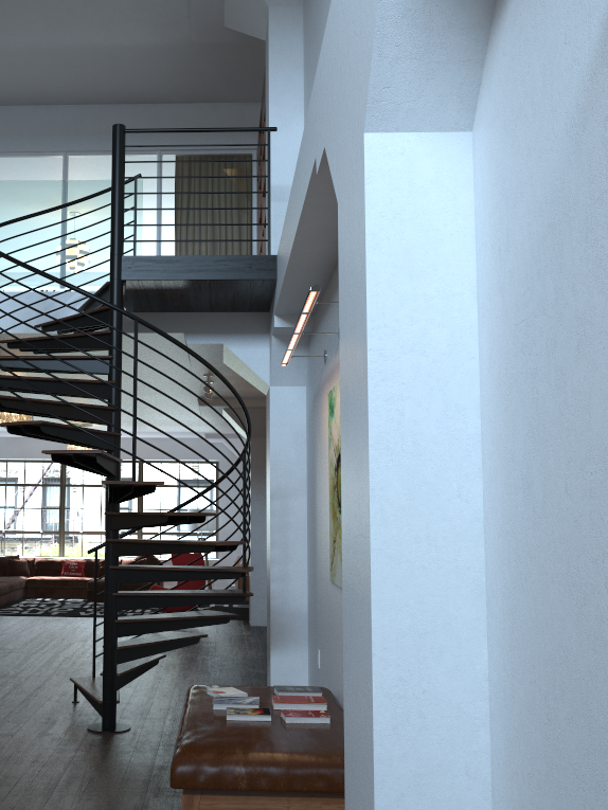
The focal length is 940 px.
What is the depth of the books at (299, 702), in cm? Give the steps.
Edge pixels: (271, 702), (327, 702)
Real size ~ 29.8 cm
Size in pixels = 327 - 271 = 56 px
Distance from the camera = focal length * real size / size in pixels = 940 * 29.8 / 56 = 500.2 cm
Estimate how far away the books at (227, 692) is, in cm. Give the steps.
Edge pixels: (207, 692), (247, 692)
Real size ~ 22.8 cm
Size in pixels = 247 - 207 = 40 px
Distance from the camera = focal length * real size / size in pixels = 940 * 22.8 / 40 = 535.8 cm
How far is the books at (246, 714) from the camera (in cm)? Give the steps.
Edge pixels: (226, 715), (271, 715)
Real size ~ 22.7 cm
Size in pixels = 271 - 226 = 45 px
Distance from the camera = focal length * real size / size in pixels = 940 * 22.7 / 45 = 474.2 cm
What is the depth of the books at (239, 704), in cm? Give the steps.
Edge pixels: (212, 703), (259, 701)
Real size ~ 25.2 cm
Size in pixels = sqrt((259 - 212)**2 + (703 - 701)**2) = 47 px
Distance from the camera = focal length * real size / size in pixels = 940 * 25.2 / 47 = 504.0 cm
